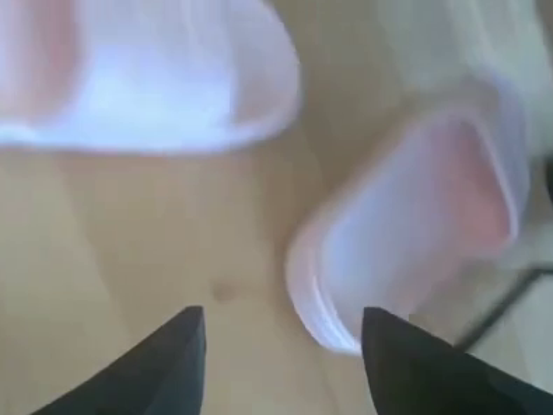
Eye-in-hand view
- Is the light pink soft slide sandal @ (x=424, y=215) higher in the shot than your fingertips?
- Yes.
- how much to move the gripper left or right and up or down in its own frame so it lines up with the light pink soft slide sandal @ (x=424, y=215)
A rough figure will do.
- Right 4 inches; down 1 inch.
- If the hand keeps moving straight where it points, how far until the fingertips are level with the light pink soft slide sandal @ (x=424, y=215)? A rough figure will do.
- Approx. 8 inches.
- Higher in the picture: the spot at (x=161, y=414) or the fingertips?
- In the picture, the fingertips appear higher than the spot at (x=161, y=414).
